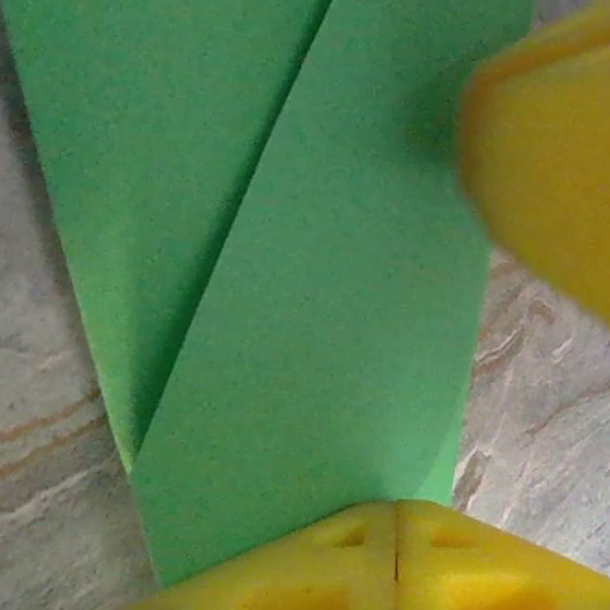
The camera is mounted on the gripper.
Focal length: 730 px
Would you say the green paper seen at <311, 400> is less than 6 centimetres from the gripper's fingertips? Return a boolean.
True
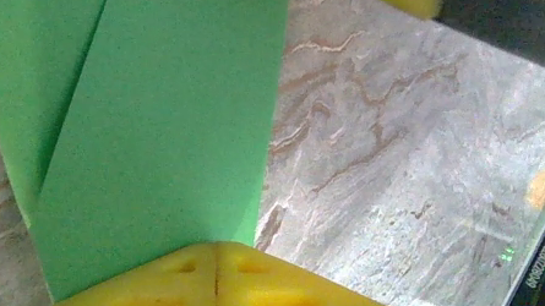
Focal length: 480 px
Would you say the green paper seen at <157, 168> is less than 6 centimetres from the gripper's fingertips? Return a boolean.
True
